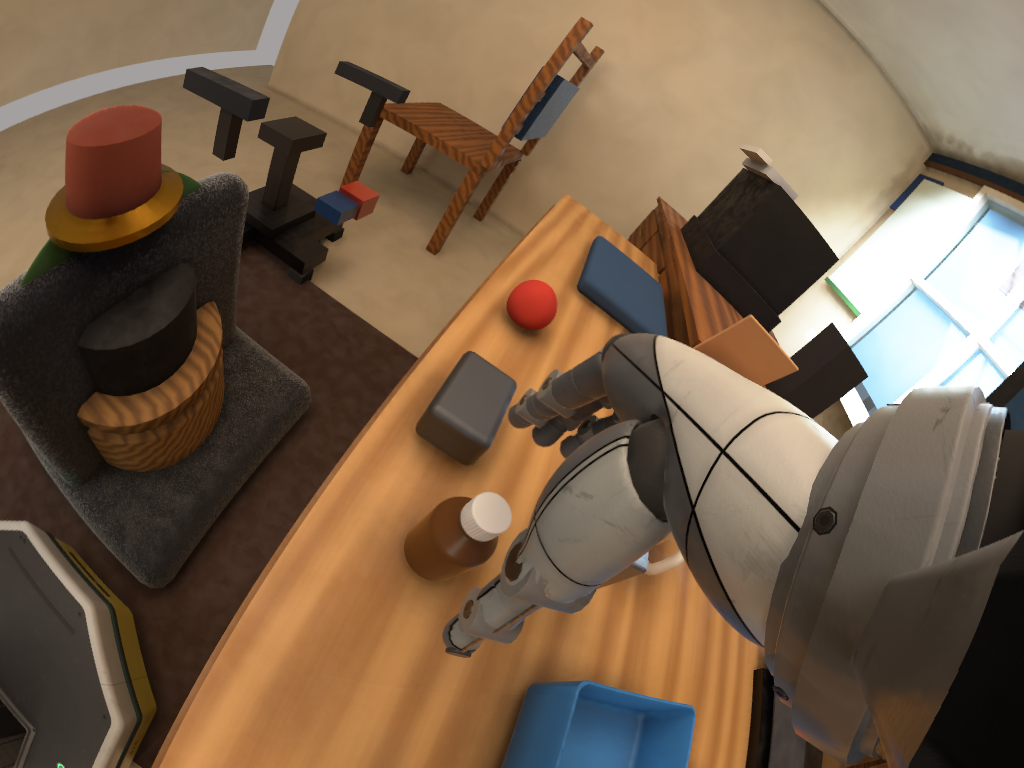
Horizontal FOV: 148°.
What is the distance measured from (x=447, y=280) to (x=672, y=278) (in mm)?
1161

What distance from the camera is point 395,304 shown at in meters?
1.542

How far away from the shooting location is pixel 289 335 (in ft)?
3.830

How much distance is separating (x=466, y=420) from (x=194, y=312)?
0.688 m

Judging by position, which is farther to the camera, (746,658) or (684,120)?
(684,120)

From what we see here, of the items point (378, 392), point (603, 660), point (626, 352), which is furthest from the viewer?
point (378, 392)

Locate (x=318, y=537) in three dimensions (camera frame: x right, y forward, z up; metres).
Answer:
(-0.133, 0.235, -0.105)

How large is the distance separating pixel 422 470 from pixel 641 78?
8.064 ft

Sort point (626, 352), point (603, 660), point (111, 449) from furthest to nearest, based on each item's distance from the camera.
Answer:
point (111, 449) > point (603, 660) > point (626, 352)

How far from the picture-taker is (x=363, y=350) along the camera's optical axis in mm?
1306

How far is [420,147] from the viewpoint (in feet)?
7.096

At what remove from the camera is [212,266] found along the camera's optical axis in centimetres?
65.6

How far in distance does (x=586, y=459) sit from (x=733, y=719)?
0.492 metres

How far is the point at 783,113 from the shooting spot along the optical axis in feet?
5.095

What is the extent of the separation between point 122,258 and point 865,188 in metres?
3.290

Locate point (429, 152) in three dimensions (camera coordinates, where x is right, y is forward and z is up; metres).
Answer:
(-0.565, 2.356, 1.585)

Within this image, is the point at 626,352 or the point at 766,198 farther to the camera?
the point at 766,198

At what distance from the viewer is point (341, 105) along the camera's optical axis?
223.7 centimetres

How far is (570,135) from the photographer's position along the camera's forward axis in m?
2.071

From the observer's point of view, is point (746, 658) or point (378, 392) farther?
point (378, 392)

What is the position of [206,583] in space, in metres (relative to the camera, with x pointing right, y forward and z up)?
(-0.706, 0.642, -0.461)

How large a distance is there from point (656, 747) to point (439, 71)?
297.0cm

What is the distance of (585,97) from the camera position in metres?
1.896
